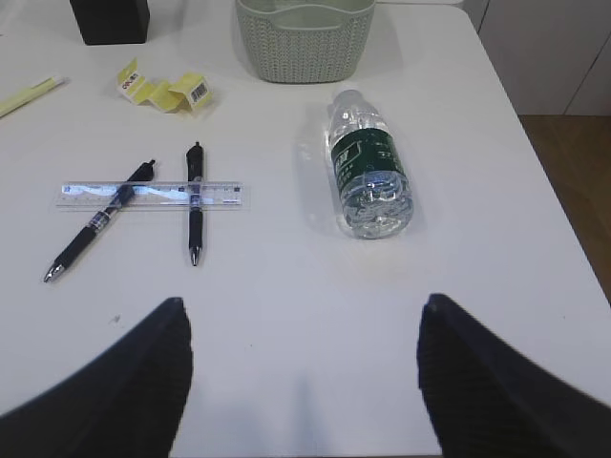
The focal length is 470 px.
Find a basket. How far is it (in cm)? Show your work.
Position in the image: (305, 47)
Edges: (243, 41), (366, 41)
Size in pixels = 366 - 243 = 123 px
True size ~ 13.5 cm
Distance = focal length * true size / size in pixels = 470 * 13.5 / 123 = 51.6 cm
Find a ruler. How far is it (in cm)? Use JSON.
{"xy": [148, 197], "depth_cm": 43.0}
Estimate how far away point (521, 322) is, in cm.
37.2
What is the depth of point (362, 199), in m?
0.382
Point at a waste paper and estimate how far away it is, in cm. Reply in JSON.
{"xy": [163, 88], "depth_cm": 52.0}
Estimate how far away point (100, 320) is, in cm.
35.8
